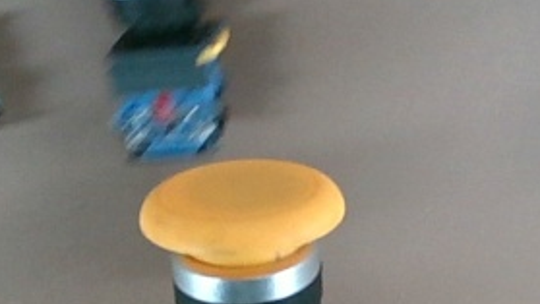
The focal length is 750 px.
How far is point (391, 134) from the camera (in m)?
0.289
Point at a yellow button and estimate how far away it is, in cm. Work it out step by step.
Pixel: (248, 212)
Opposite edges: (139, 220), (342, 206)
Span in pixels = √((342 - 139)² + (220 - 206)²) = 203 px
True span ≈ 3.9 cm
Distance from the camera = focal length · true span / span in pixels = 750 · 3.9 / 203 = 14.4 cm
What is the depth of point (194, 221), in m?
0.140
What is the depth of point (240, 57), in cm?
28.0
